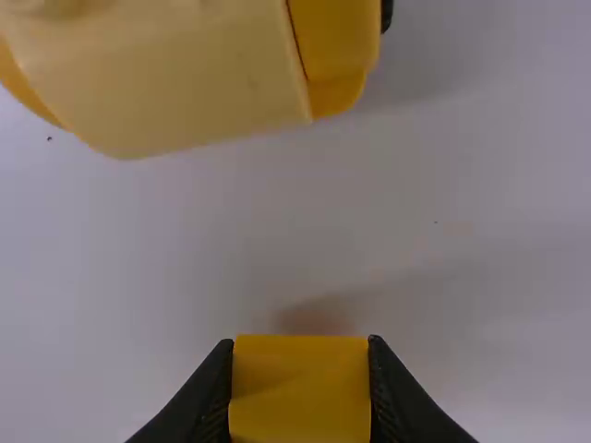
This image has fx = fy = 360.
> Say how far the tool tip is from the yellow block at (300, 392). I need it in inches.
0.5 in
